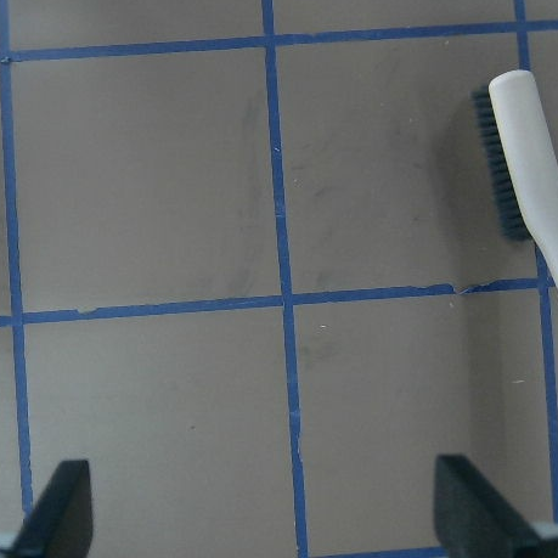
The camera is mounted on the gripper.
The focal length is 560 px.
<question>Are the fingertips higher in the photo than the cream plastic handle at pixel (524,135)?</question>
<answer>no</answer>
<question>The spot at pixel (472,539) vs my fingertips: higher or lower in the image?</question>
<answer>lower</answer>
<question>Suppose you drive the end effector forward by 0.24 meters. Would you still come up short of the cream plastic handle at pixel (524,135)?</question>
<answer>yes</answer>
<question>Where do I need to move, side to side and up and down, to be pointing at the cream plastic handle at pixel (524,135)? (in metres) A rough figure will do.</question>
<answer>right 0.24; up 0.14</answer>
